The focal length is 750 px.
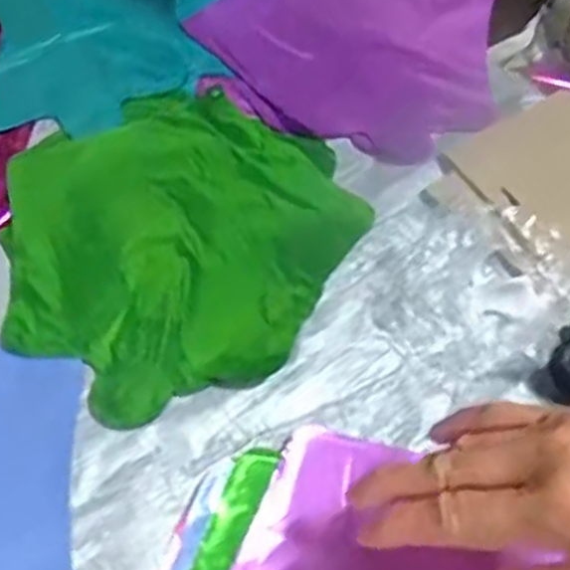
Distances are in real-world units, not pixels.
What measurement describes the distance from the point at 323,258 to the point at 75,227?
16.3 cm

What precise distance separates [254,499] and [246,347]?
9.0cm

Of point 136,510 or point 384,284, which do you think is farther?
point 384,284

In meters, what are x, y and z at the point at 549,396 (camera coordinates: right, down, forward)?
(0.155, 0.065, 0.443)

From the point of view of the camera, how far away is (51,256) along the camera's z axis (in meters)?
0.47

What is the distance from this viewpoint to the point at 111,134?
54.3 centimetres

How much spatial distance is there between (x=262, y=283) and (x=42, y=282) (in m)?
0.14

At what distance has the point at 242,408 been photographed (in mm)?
421

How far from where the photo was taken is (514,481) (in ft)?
0.95

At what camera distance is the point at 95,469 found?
391 millimetres

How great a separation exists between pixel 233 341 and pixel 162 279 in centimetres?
6.6

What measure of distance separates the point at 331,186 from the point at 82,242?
0.17m

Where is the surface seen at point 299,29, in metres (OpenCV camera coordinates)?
(0.013, -0.217, 0.634)

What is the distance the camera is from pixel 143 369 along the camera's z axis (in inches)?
16.88

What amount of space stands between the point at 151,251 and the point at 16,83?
0.19 meters

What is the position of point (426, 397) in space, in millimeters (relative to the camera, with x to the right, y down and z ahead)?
(81, 64, 435)

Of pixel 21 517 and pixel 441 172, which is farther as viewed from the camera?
pixel 441 172

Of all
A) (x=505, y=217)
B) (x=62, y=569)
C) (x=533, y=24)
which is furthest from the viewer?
(x=533, y=24)

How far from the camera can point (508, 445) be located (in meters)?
0.31

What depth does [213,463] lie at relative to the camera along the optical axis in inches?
15.81

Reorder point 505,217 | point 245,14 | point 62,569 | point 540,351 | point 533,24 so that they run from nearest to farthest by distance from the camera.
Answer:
point 62,569, point 540,351, point 505,217, point 245,14, point 533,24

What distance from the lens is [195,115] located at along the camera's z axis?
55.6 centimetres

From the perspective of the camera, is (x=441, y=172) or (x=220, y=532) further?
(x=441, y=172)
